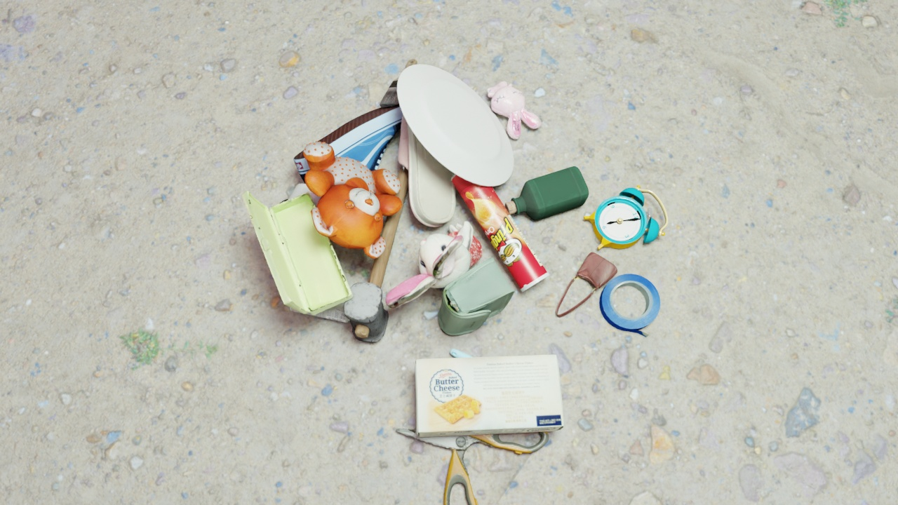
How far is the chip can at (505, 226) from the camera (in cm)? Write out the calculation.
Edges: (457, 176), (529, 288)
Actual size across the line of sight ≈ 21.2 cm
Apparent size = sqrt((529 - 457)^2 + (288 - 176)^2) = 133 px
Focal length ≈ 640 px
Depth = focal length * actual size / apparent size = 640 * 21.2 / 133 = 102.0 cm
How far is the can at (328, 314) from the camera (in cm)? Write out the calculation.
Edges: (312, 316), (342, 306)
Actual size across the line of sight ≈ 4.9 cm
Apparent size = sqrt((342 - 312)^2 + (316 - 306)^2) = 32 px
Depth = focal length * actual size / apparent size = 640 * 4.9 / 32 = 98.0 cm
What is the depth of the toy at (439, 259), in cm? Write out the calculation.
Edges: (385, 301), (479, 240)
Actual size across the line of sight ≈ 16.9 cm
Apparent size = sqrt((479 - 385)^2 + (301 - 240)^2) = 112 px
Depth = focal length * actual size / apparent size = 640 * 16.9 / 112 = 96.6 cm
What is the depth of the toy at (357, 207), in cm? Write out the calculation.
Edges: (304, 158), (400, 198)
Actual size across the line of sight ≈ 15.5 cm
Apparent size = sqrt((400 - 304)^2 + (198 - 158)^2) = 104 px
Depth = focal length * actual size / apparent size = 640 * 15.5 / 104 = 95.4 cm
